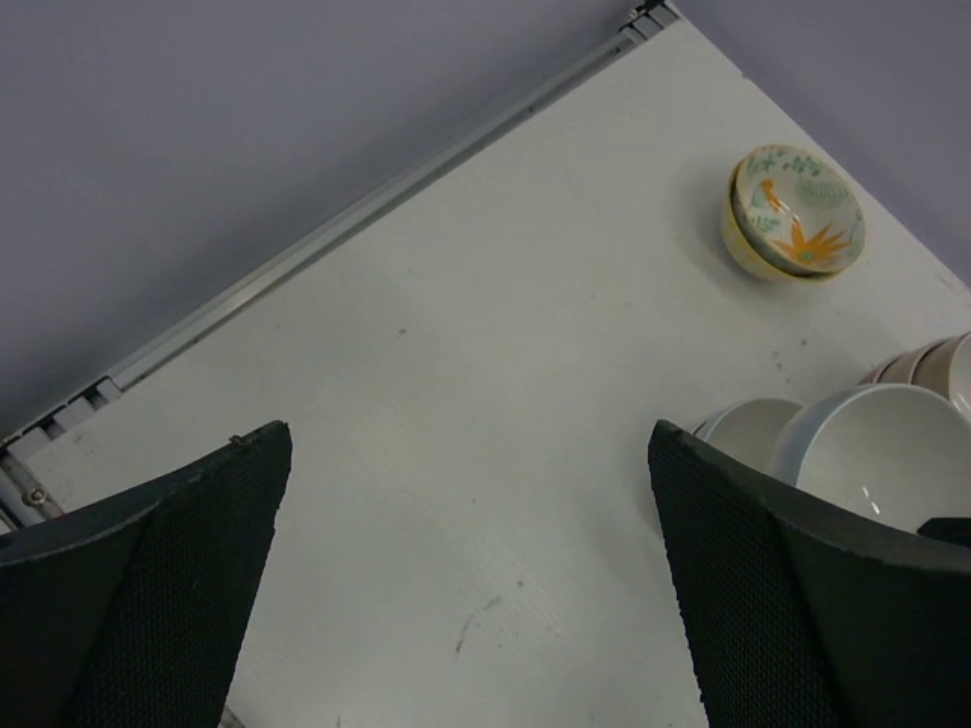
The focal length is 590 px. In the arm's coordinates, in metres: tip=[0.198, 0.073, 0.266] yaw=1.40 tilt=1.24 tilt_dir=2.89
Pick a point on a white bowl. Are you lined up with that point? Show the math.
White bowl: at (882, 451)
Spot straight below the gripper: (389, 556)
Offset right in the picture ≈ 0.259 m
Offset up in the picture ≈ 0.048 m
Picture right, in the arm's axes = (cos(yaw), sin(yaw)) = (cos(1.40), sin(1.40)) = (0.170, 0.985)
Picture up, in the arm's axes = (-sin(yaw), cos(yaw)) = (-0.985, 0.170)
Move = offset right · picture right + offset up · picture up = 0.259 · (0.170, 0.985) + 0.048 · (-0.985, 0.170) = (-0.003, 0.263) m
Target = tip + move = (0.198, 0.073) + (-0.003, 0.263) = (0.195, 0.336) m
Length of the move = √((-0.003)² + 0.263²) = 0.263 m
Lined up (within 0.02 m)? 0.263 ≥ 0.02, so no
